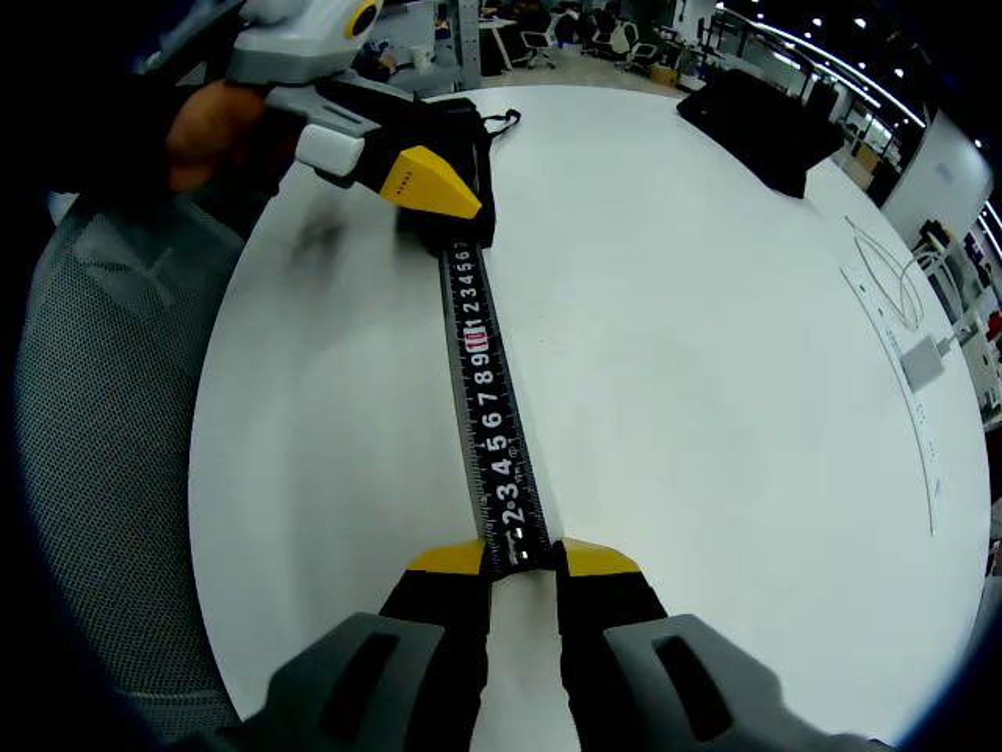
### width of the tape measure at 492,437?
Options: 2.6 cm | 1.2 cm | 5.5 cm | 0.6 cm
2.6 cm

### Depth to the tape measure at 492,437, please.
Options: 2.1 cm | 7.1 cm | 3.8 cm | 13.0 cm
13.0 cm

